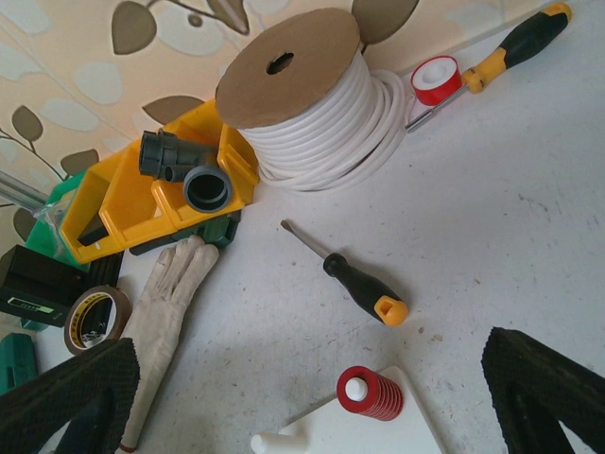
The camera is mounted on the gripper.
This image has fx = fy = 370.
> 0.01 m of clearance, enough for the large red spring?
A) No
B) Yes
A
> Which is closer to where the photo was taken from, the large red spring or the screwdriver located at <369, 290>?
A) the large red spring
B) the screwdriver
A
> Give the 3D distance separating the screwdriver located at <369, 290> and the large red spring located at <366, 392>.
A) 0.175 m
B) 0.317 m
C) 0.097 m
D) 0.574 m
C
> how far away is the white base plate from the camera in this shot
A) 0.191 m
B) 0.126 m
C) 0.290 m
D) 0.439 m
C
